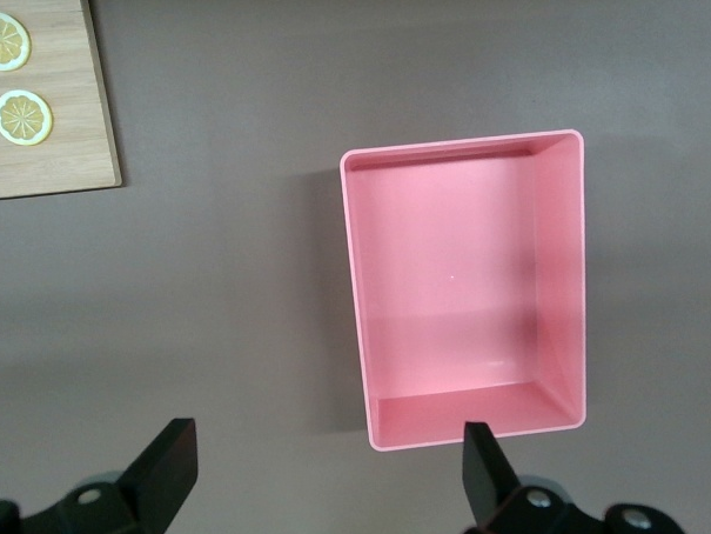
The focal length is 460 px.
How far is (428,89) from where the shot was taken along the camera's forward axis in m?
0.523

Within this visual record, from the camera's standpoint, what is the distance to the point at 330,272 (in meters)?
0.560

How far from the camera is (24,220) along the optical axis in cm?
53.9

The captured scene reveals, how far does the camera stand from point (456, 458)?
61.2cm

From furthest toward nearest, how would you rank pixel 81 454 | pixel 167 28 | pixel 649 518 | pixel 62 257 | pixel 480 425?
pixel 81 454 → pixel 62 257 → pixel 167 28 → pixel 480 425 → pixel 649 518

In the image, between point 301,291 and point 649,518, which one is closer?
point 649,518

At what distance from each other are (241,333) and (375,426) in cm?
20.1

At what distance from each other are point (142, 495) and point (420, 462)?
0.556 meters

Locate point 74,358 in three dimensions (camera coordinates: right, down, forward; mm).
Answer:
(-352, 114, 573)

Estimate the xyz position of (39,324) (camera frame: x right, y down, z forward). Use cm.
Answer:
(-38.9, 7.0, 56.3)

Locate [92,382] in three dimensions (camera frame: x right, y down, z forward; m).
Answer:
(-0.334, 0.147, 0.579)

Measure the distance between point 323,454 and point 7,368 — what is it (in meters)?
0.413

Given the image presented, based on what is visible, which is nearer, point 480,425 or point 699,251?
point 480,425

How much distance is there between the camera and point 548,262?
0.534m

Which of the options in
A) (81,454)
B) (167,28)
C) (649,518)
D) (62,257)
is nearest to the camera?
(649,518)

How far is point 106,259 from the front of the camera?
0.550 meters

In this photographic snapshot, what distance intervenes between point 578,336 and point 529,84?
0.294m

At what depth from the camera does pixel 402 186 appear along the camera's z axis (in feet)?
1.770

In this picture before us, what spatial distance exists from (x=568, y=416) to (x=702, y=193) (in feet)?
1.070

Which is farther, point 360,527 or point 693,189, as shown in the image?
point 360,527

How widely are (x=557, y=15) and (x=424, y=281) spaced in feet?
1.123

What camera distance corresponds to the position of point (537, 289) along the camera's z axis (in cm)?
56.7

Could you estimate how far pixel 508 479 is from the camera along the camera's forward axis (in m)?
0.114
